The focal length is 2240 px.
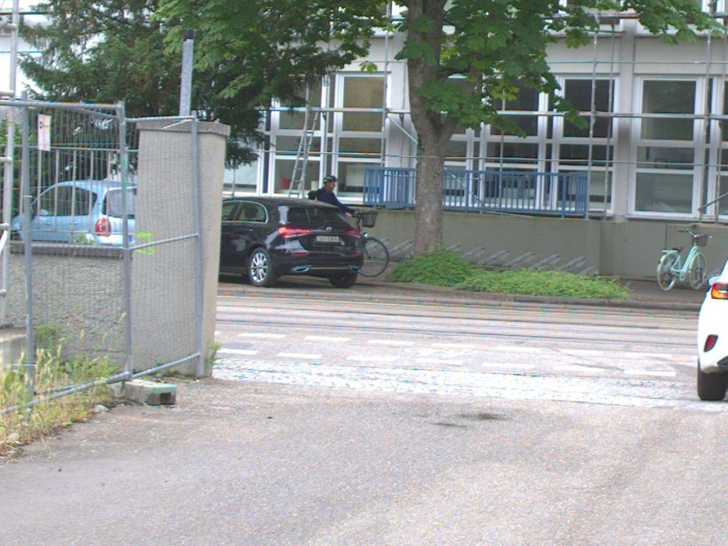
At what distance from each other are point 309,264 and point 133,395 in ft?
67.2

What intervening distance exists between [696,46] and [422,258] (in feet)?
32.9

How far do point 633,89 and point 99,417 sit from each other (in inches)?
1303

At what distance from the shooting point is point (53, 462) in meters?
12.1

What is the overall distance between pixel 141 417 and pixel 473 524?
4.23 m

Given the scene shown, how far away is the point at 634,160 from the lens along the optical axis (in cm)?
4630

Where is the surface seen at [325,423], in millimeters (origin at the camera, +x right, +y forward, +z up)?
(-250, 14544, -965)

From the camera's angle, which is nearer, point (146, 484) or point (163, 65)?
point (146, 484)

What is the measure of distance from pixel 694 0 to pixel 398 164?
10.2m

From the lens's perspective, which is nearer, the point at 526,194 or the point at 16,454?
the point at 16,454

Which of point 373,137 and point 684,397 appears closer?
point 684,397

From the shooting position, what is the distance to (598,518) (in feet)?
35.2

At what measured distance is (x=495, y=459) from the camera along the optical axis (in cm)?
1300

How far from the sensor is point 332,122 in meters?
52.8

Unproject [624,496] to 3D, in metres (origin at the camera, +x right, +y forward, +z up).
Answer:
(1.34, 11.55, -1.14)

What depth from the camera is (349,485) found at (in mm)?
11726

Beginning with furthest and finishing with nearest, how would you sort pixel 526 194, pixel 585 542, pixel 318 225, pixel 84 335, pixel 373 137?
pixel 373 137 → pixel 526 194 → pixel 318 225 → pixel 84 335 → pixel 585 542

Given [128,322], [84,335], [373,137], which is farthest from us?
[373,137]

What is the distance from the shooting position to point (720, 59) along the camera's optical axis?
4510 cm

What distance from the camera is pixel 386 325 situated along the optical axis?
25909mm

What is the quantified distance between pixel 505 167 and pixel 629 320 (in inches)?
695

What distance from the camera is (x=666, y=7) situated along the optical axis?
37477 mm

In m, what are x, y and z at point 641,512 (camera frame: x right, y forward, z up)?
(1.36, 11.01, -1.17)
